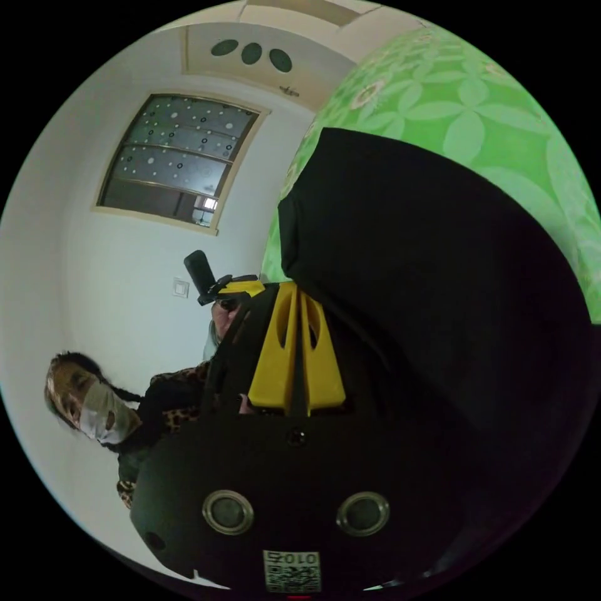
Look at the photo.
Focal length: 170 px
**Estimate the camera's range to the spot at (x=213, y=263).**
1.850 metres

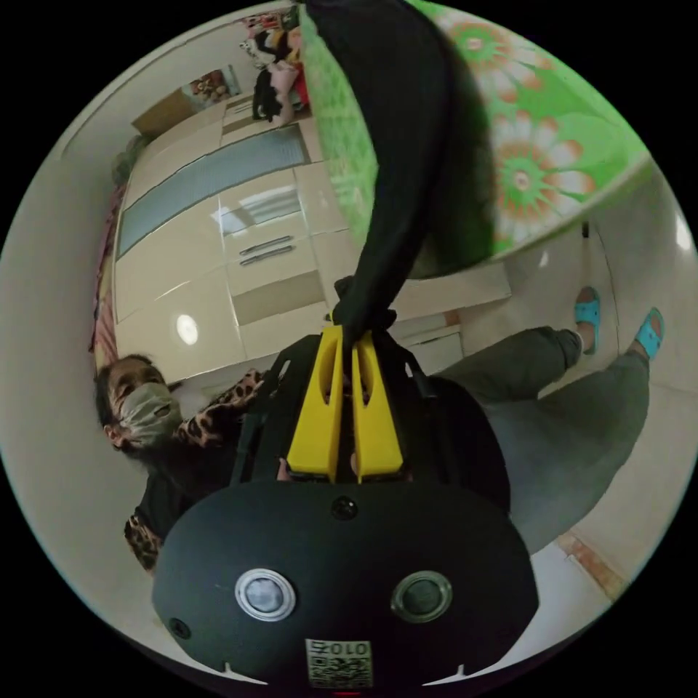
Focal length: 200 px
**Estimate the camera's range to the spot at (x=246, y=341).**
1.049 metres

